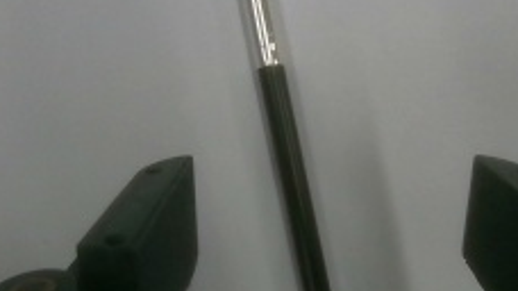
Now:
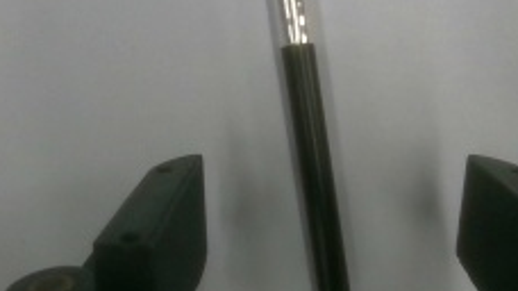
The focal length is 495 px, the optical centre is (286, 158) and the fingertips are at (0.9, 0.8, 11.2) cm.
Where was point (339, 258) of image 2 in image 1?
[320, 254]
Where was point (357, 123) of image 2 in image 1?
[329, 135]
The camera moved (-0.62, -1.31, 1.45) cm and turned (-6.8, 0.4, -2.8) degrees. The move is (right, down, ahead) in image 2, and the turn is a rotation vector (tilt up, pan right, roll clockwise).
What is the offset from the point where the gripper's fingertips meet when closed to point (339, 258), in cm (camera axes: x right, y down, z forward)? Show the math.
Match in image 1: (320, 254)
Lens distortion: small
With the camera's turn undone = (320, 254) rotated by (6.8, -0.4, 2.8) degrees = (313, 196)
Disparity in y = 196 − 258 = -62 px
Pixels from centre = 196 − 158 = 38 px
Depth = (focal length × move down − pixels from centre × move ahead) / disparity = (495 × (-1.31) − 38 × 1.45) / (-62) = (-648.45 − 55.1) / (-62) = -703.55 / (-62) = 11.3 cm
Right of the camera = (x − centre x) × depth / focal length = (339 − 286) × 11.3 / 495 = 1.2 cm
Down from the camera = (y − centre y) × depth / focal length = (258 − 158) × 11.3 / 495 = 2.3 cm
From the fingertips = (right, down, depth) − fingertips = (1.2, 2.3, 11.3) − (0.9, 0.8, 11.2) = (0.3, 1.5, 0.1) cm
Between the fingers? maybe
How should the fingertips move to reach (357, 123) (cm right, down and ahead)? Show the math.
Match in image 1: (329, 135)
Lens distortion: small
With the camera's turn undone = (329, 135) rotated by (6.8, -0.4, 2.8) degrees = (329, 78)
Disparity in y = 78 − 123 = -45 px
Pixels from centre = 78 − 158 = -80 px
Depth = (focal length × move down − pixels from centre × move ahead) / disparity = (495 × (-1.31) − (-80) × 1.45) / (-45) = (-648.45 − (-116)) / (-45) = -532.45 / (-45) = 11.8 cm
Right of the camera = (x − centre x) × depth / focal length = (357 − 286) × 11.8 / 495 = 1.7 cm
Down from the camera = (y − centre y) × depth / focal length = (123 − 158) × 11.8 / 495 = -0.8 cm
From the fingertips = (right, down, depth) − fingertips = (1.7, -0.8, 11.8) − (0.9, 0.8, 11.2) = (0.8, -1.6, 0.6) cm
Between the fingers? maybe
